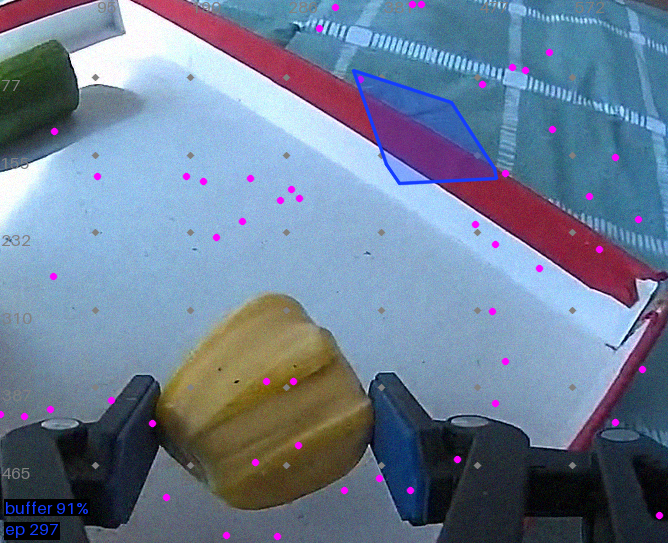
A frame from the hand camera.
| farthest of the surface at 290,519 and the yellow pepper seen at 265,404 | the surface at 290,519 |
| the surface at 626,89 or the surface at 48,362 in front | the surface at 48,362 |
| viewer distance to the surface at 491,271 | 257 mm |
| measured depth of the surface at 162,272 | 239 mm |
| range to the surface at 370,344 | 229 mm |
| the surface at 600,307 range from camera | 237 mm |
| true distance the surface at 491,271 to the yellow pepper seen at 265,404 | 151 mm |
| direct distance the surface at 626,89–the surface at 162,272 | 296 mm |
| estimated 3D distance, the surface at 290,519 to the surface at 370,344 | 67 mm |
